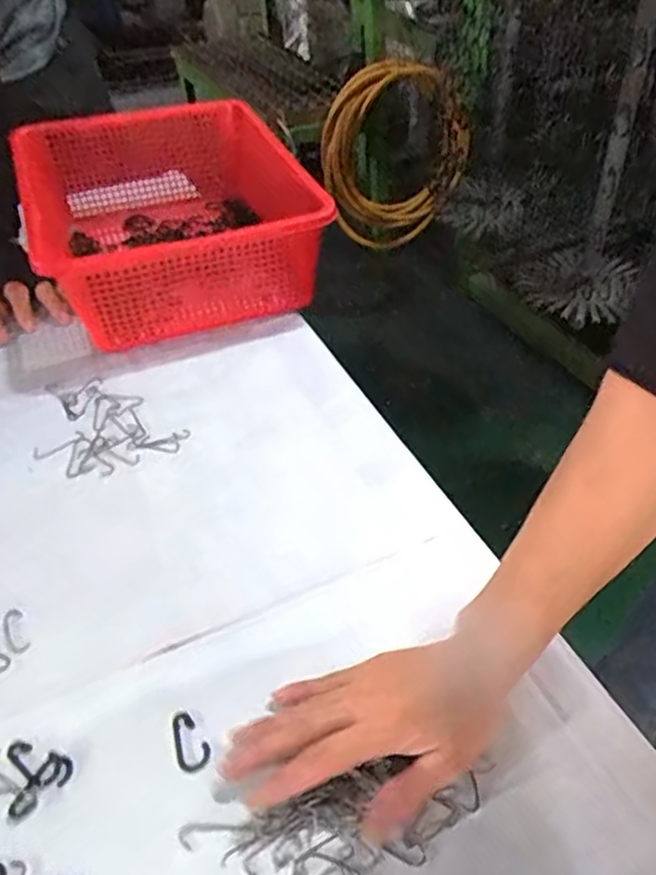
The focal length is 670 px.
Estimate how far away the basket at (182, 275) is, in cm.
74.4
